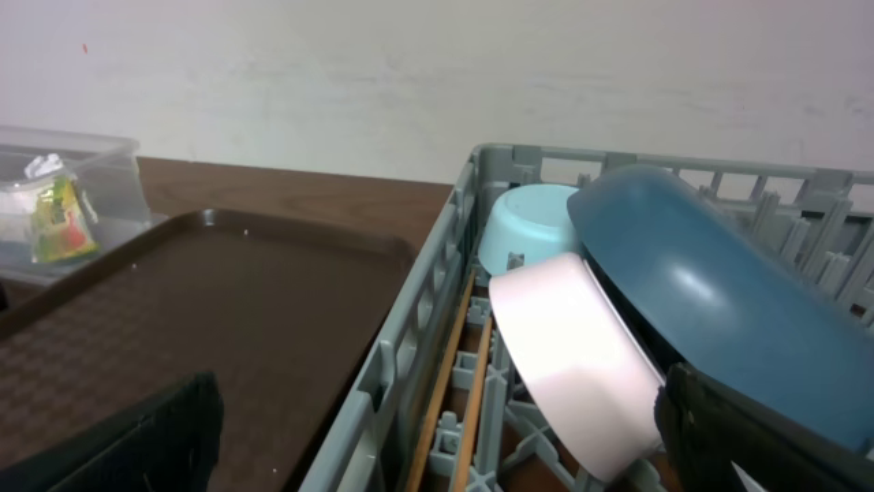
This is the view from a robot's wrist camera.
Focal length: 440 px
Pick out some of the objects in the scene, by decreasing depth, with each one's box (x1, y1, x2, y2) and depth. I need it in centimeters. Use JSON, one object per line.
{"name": "yellow green snack packet", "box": [31, 175, 98, 262], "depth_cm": 44.0}
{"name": "gray plastic dish rack", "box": [302, 145, 874, 491], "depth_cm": 43.2}
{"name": "clear plastic container", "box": [0, 126, 152, 284], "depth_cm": 43.1}
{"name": "brown tray", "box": [0, 210, 414, 491], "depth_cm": 38.2}
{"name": "light blue cup", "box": [478, 184, 580, 276], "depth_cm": 32.5}
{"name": "wooden chopstick", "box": [453, 316, 493, 492], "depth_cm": 27.2}
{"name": "wooden chopstick", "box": [406, 272, 475, 492], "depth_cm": 24.6}
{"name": "white bowl", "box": [489, 253, 664, 482], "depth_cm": 18.7}
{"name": "blue bowl", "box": [567, 165, 874, 451], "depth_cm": 18.5}

